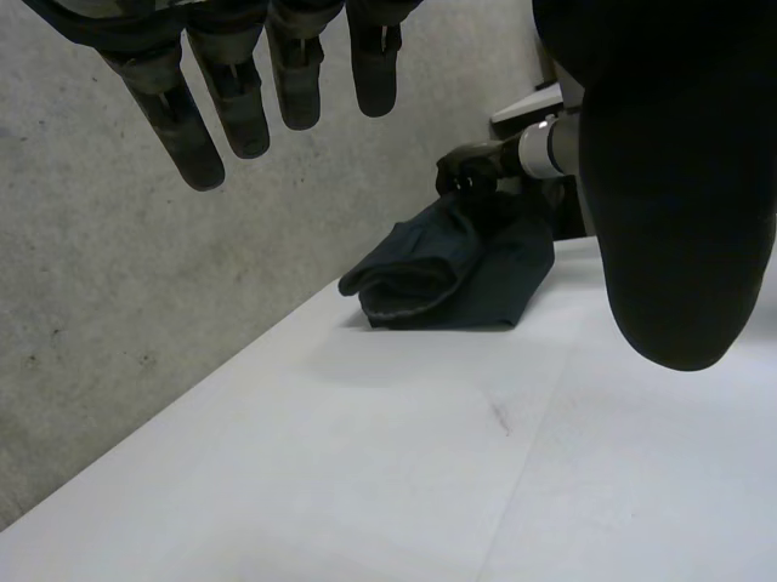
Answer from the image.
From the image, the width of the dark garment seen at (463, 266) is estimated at 9.9 in.
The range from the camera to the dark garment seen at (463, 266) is 23.2 in.
